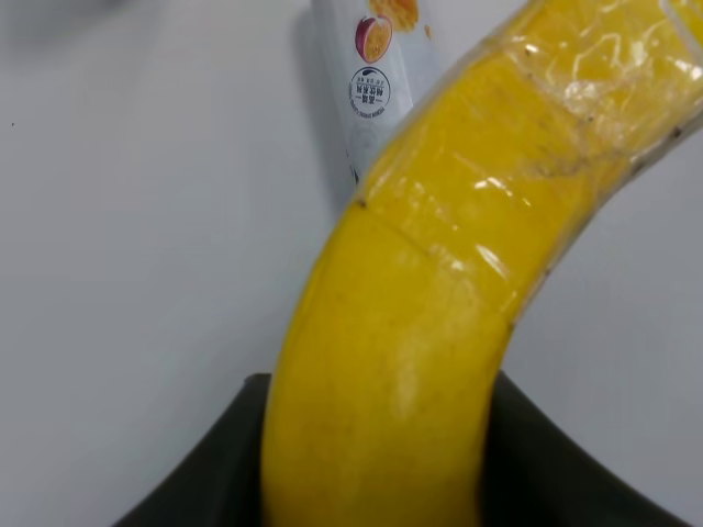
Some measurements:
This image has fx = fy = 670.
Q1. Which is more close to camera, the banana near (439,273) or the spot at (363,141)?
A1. Pretty sure it's the banana near (439,273).

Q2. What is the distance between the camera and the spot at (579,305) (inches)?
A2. It's roughly 12.2 in from the lens.

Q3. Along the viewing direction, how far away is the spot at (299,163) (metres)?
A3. Maybe 0.332 m.

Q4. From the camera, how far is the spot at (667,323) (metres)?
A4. The depth is 0.303 m.

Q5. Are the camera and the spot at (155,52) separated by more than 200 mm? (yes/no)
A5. yes

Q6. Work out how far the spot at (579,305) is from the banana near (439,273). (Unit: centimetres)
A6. They're about 24.6 cm apart.

